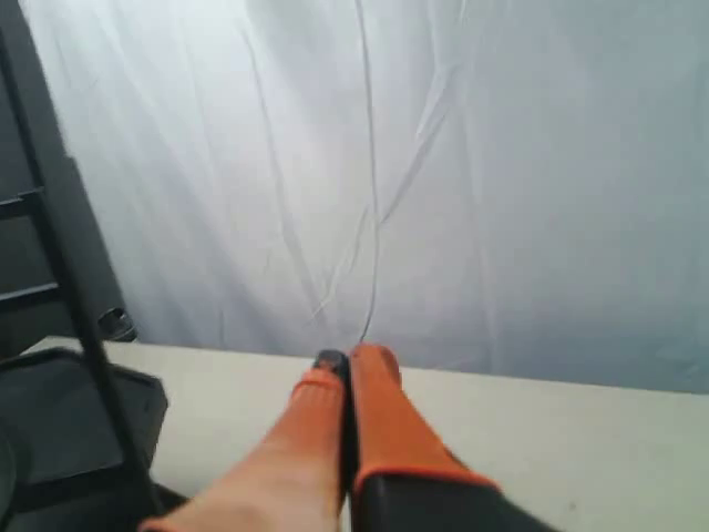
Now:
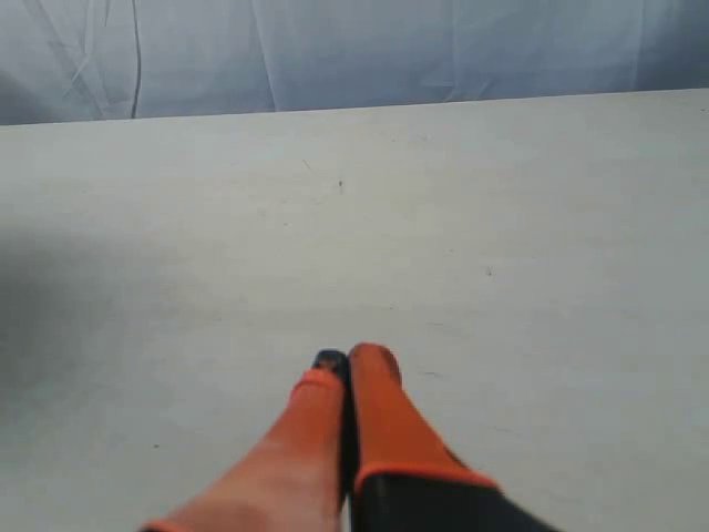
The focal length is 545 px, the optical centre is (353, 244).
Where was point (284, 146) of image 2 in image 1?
[510, 430]
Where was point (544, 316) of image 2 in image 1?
out of view
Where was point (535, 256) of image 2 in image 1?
out of view
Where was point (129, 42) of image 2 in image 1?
[366, 289]
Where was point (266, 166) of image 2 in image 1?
[493, 458]
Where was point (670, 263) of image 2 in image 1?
out of view
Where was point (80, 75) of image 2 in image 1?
[322, 309]
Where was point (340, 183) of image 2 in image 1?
[577, 504]
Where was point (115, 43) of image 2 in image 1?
[355, 288]
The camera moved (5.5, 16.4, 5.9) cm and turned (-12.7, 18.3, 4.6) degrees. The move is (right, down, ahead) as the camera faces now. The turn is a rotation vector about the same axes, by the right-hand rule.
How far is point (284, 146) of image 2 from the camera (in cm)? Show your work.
Match in image 1: (510, 430)
Lens distortion: small
Corrected for the turn = (510, 430) rotated by (12.7, -18.3, -4.6) degrees = (337, 292)
Disparity in y = 292 - 146 = 146 px
Pixels from centre = 292 - 244 = 48 px
Depth = (focal length * move down - pixels from centre * move ahead) / disparity = (545 * 16.4 - 48 * 5.9) / 146 = (8938 - 283.2) / 146 = 8654.8 / 146 = 59.3 cm
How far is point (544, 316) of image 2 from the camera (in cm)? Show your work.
Match in image 1: out of view, so can't triangulate
Depth ~ 35.7 cm
